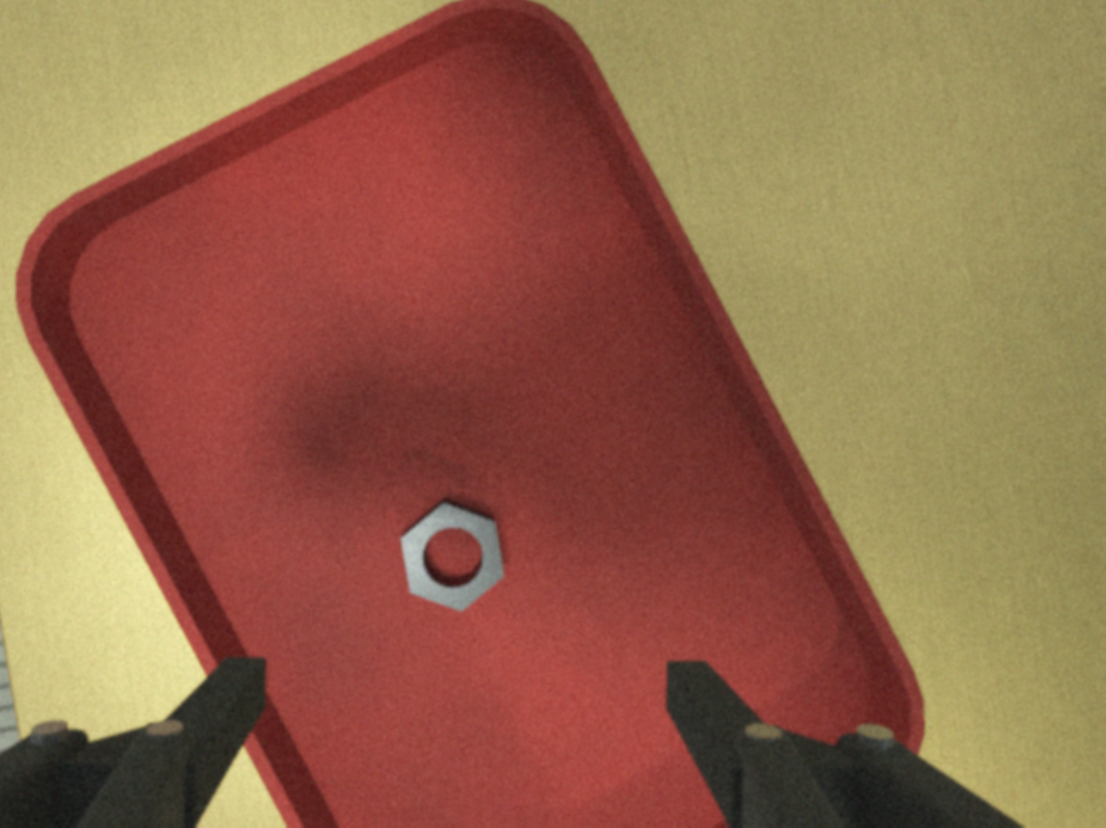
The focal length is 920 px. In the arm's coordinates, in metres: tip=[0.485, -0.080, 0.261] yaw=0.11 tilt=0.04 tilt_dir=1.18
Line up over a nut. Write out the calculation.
Nut: pixel (440, 583)
Spot straight below the gripper: (461, 526)
Error right in the image ≈ -0.007 m
Error up in the image ≈ -0.017 m
Image right, in the arm's axes = (cos(yaw), sin(yaw)) = (cos(0.11), sin(0.11)) = (0.994, 0.110)
Image up, in the arm's axes = (-sin(yaw), cos(yaw)) = (-0.110, 0.994)
Move = error right · image right + error up · image up = -0.007 · (0.994, 0.110) + (-0.017) · (-0.110, 0.994) = (-0.005, -0.018) m
Target = tip + move = (0.485, -0.080) + (-0.005, -0.018) = (0.480, -0.098) m
Length of the move = √((-0.005)² + (-0.018)²) = 0.019 m
Lined up before moving (within 0.02 m)? 0.019 < 0.02, so yes
